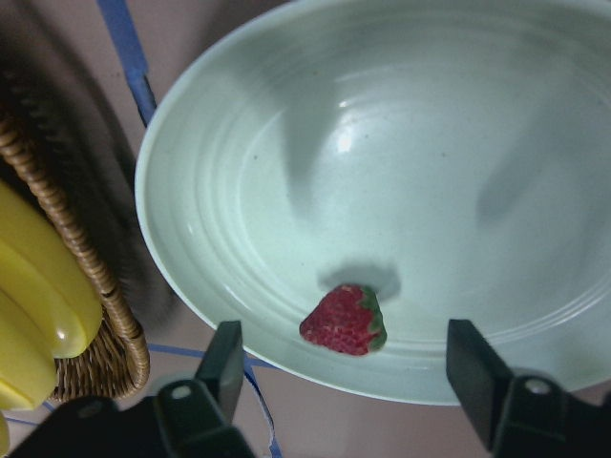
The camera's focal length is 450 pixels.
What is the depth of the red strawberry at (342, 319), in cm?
19.9
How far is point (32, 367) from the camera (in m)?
0.184
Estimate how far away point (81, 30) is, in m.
0.141
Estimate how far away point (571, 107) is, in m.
0.119
